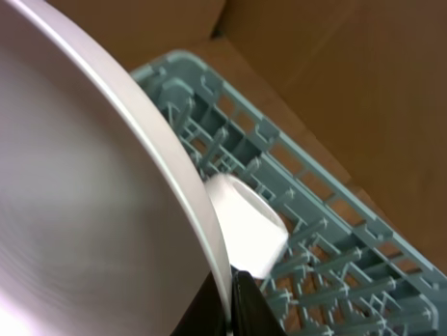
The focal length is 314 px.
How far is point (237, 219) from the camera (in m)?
0.284
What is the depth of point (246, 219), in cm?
28.6
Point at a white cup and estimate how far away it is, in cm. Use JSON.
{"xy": [246, 222], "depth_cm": 28.5}
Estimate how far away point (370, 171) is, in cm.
52.7
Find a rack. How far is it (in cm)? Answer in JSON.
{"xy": [346, 252], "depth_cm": 40.9}
